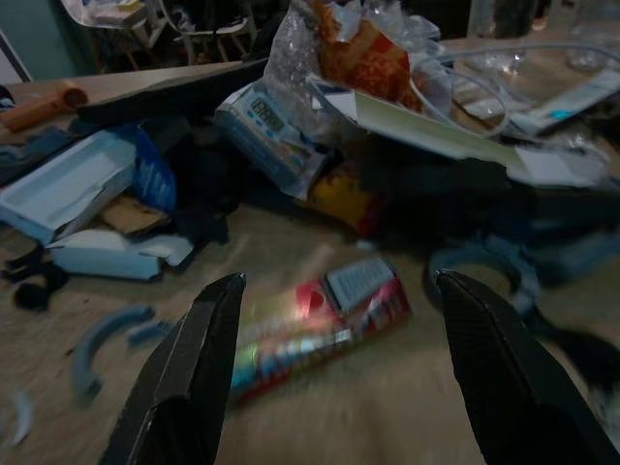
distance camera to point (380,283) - 21.7 centimetres
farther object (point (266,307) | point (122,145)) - point (122,145)
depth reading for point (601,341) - 19.1 centimetres
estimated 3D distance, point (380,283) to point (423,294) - 3.3 centimetres
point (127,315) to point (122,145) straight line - 19.3 centimetres
